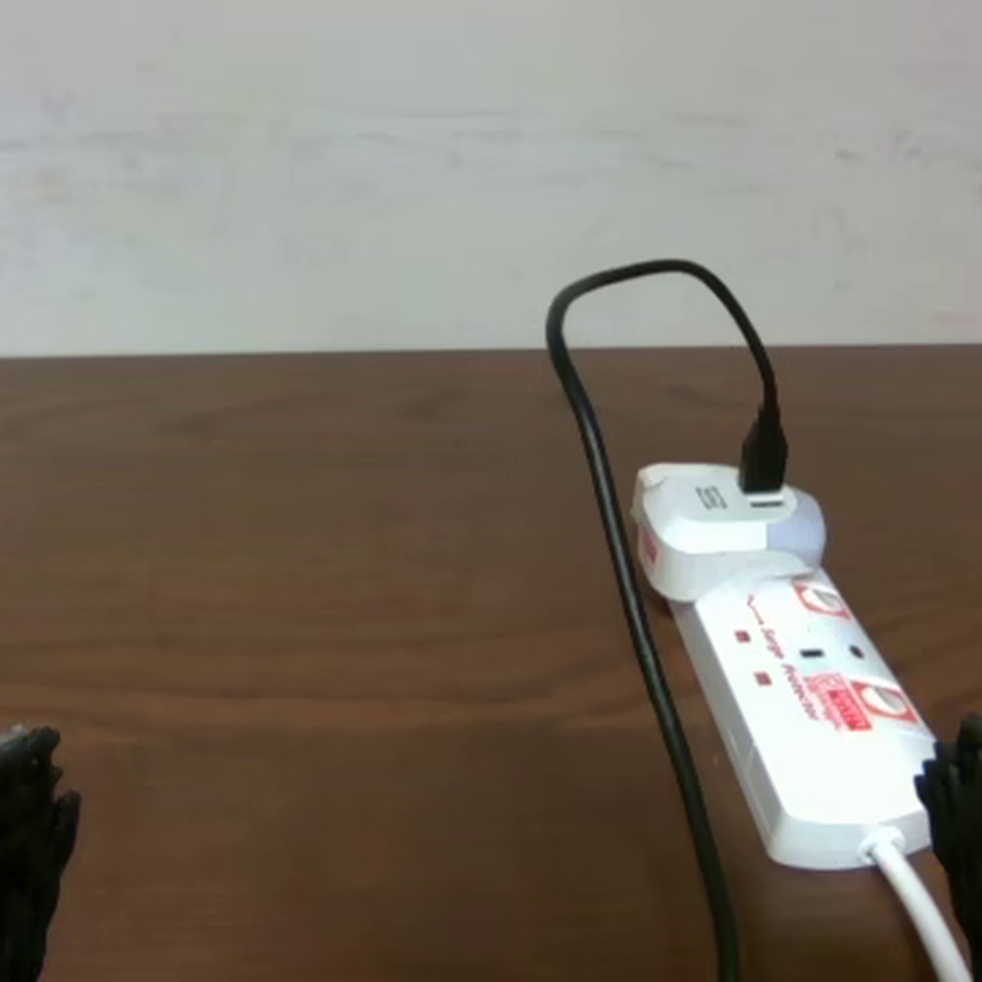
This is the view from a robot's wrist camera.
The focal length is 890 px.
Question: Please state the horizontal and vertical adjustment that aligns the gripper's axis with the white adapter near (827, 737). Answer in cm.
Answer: Right 11 cm / down 12 cm.

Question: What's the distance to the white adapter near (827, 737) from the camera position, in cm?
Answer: 28 cm.

